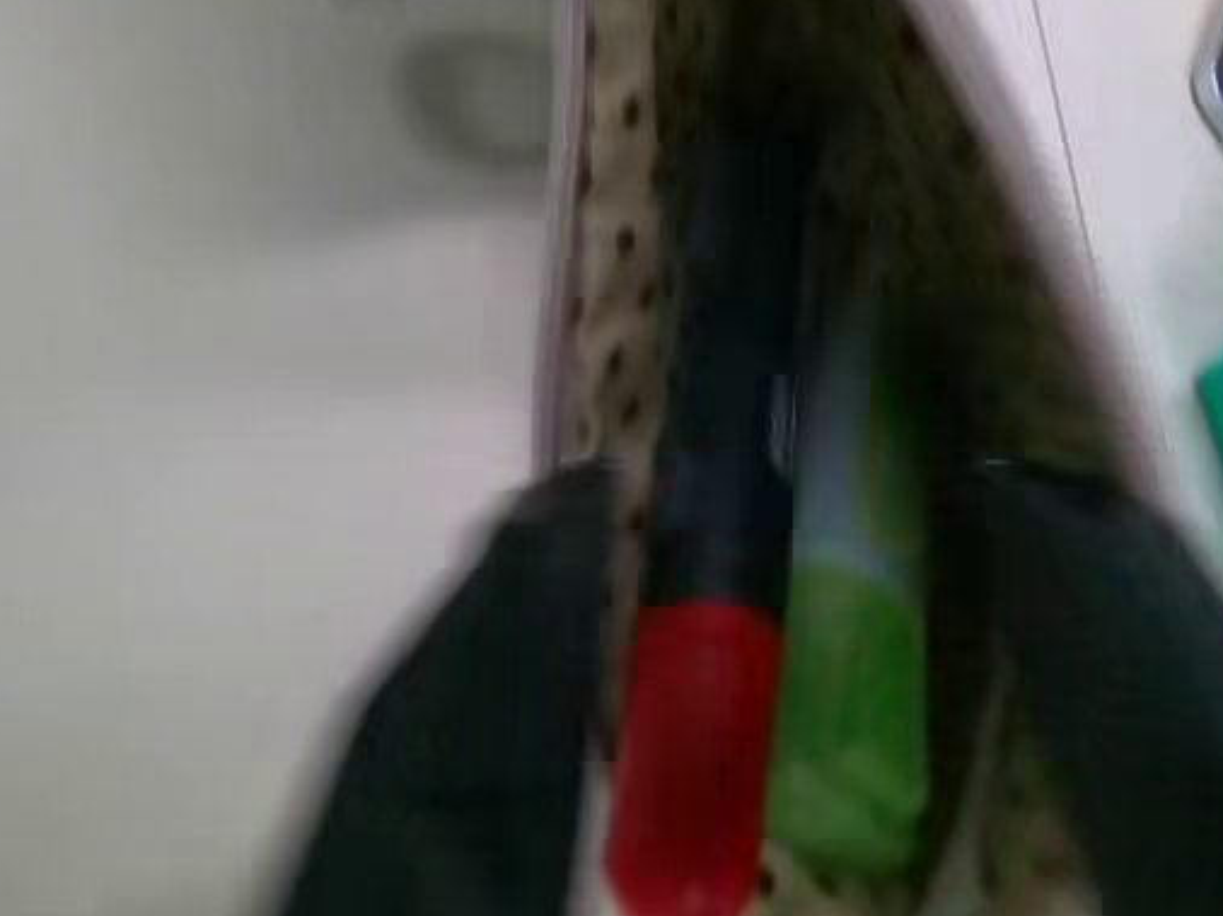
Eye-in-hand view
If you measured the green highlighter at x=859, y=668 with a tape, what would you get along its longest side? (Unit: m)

Roughly 0.067 m at its longest.

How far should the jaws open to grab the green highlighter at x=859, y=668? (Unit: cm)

About 1.6 cm, judging by the image.

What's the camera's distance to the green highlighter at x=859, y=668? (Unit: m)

0.107 m.

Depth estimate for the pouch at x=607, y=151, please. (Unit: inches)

Roughly 5.1 in.

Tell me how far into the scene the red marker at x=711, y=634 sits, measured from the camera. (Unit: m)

Depth: 0.106 m.

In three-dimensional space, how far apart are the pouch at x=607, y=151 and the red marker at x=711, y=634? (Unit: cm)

About 6.5 cm apart.

